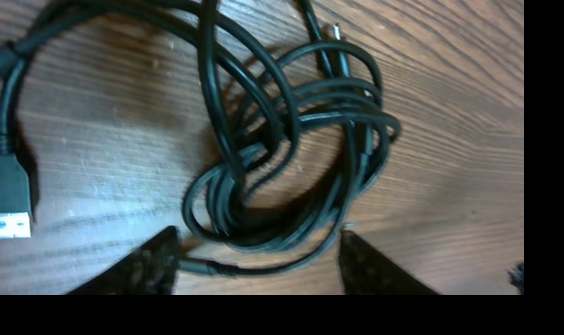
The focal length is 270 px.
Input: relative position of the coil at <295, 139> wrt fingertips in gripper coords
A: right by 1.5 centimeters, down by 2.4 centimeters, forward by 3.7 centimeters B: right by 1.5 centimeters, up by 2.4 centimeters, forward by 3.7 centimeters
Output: B: right by 1.5 centimeters, up by 2.4 centimeters, forward by 3.7 centimeters
